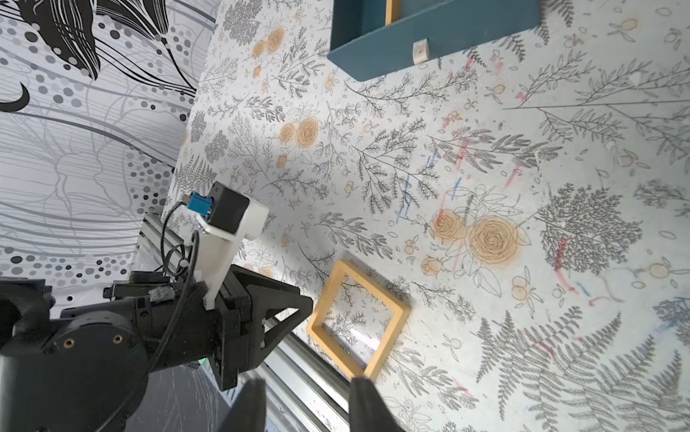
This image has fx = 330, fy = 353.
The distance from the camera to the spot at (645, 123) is 10.1 in.
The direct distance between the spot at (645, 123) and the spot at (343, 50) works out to 9.8 in.
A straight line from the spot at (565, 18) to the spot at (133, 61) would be 27.4 in long.
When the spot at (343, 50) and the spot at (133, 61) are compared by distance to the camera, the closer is the spot at (343, 50).
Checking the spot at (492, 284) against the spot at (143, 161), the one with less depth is the spot at (492, 284).
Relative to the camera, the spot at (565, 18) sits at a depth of 11.5 in.
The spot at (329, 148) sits 16.5 in from the camera.
